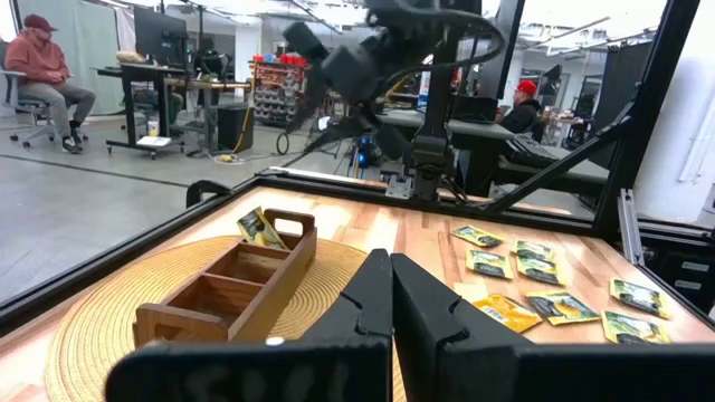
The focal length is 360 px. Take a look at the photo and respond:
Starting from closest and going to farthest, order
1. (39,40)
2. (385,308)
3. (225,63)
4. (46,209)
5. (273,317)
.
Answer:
(385,308), (273,317), (46,209), (39,40), (225,63)

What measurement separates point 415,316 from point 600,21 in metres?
4.716

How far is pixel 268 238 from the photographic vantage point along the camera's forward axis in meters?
0.466

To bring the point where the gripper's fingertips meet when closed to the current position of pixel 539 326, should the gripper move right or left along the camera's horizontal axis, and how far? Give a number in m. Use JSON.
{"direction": "right", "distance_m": 0.194}

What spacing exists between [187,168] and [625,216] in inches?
133.89

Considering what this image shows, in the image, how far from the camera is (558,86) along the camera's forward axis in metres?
3.931

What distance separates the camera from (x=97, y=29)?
4.022m

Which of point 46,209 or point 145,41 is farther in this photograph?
point 145,41

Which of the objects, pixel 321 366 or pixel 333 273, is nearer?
pixel 321 366

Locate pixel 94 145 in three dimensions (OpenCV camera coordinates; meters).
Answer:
(-2.715, -0.598, 3.651)

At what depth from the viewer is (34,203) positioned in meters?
2.377

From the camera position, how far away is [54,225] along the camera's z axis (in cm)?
214.6

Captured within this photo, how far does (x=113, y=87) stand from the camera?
4266mm

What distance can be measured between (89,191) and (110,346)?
2.929m

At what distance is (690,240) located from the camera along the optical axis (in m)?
0.802

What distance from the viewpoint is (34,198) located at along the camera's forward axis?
2446 millimetres

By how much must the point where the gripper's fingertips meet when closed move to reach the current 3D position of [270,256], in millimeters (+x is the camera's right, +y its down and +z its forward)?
(-116, 43, 319)

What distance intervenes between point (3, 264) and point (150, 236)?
196.0 centimetres

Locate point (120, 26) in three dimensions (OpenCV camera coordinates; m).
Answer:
(-2.796, -2.071, 4.158)

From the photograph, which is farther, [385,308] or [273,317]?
[273,317]

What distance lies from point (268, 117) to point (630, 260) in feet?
14.229

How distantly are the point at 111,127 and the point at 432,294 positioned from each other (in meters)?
5.255

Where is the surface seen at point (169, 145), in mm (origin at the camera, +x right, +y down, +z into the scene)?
(-2016, -618, 3790)

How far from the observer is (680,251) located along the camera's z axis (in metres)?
0.809

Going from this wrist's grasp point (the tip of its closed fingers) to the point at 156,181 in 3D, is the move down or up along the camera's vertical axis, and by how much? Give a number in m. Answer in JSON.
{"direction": "up", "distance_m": 0.206}

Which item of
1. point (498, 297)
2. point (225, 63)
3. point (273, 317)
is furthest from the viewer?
point (225, 63)

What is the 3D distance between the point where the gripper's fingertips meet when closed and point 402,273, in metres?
0.020
